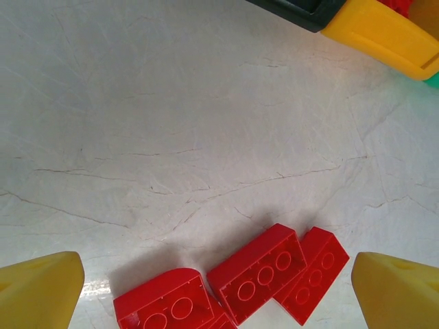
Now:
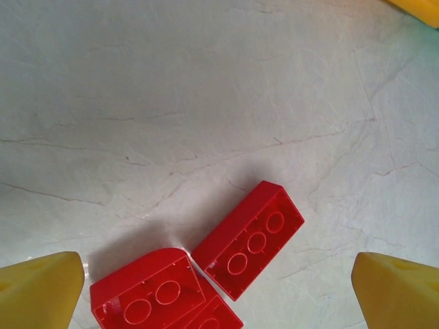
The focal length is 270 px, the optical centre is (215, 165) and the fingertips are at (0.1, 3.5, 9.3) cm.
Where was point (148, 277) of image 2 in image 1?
[166, 293]
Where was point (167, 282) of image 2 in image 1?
[182, 299]
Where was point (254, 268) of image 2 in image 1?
[259, 298]
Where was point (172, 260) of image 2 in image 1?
[187, 278]
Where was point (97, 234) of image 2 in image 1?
[121, 253]
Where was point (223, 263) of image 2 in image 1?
[235, 288]
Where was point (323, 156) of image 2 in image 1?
[320, 189]
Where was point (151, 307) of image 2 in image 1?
[167, 321]
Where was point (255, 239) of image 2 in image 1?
[264, 272]
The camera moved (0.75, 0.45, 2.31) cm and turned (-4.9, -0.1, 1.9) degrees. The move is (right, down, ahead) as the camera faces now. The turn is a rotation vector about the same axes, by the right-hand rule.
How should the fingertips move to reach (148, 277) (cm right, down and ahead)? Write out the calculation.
In image 1: (166, 293)
Lens distortion: small
Without the rotation = (166, 293) rotated by (4.9, 0.1, -1.9) degrees = (172, 267)
Shift in x = 172 - 148 = 24 px
Pixels from centre = 172 - 215 = -43 px
Depth = (focal length × move right - pixels from centre × move ahead) / shift = (270 × 0.75 - (-43) × 2.31) / 24 = (202.5 - (-99.33)) / 24 = 301.83 / 24 = 12.6 cm
Right of the camera = (x - centre x) × depth / focal length = (148 - 215) × 12.6 / 270 = -3.1 cm
Down from the camera = (y - centre y) × depth / focal length = (277 - 165) × 12.6 / 270 = 5.2 cm
Offset = (right, down, depth) - fingertips = (-3.1, 5.2, 12.6) - (0.1, 3.5, 9.3) = (-3.2, 1.7, 3.3) cm
Is that point where the fingertips would close? no
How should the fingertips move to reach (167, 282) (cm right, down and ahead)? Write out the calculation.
In image 1: (182, 299)
Lens distortion: small
Without the rotation = (182, 299) rotated by (4.9, 0.1, -1.9) degrees = (188, 272)
Shift in x = 188 - 167 = 21 px
Pixels from centre = 188 - 215 = -27 px
Depth = (focal length × move right - pixels from centre × move ahead) / shift = (270 × 0.75 - (-27) × 2.31) / 21 = (202.5 - (-62.37)) / 21 = 264.87 / 21 = 12.6 cm
Right of the camera = (x - centre x) × depth / focal length = (167 - 215) × 12.6 / 270 = -2.2 cm
Down from the camera = (y - centre y) × depth / focal length = (282 - 165) × 12.6 / 270 = 5.5 cm
Offset = (right, down, depth) - fingertips = (-2.2, 5.5, 12.6) - (0.1, 3.5, 9.3) = (-2.3, 2.0, 3.3) cm
Is that point where the fingertips would close? no
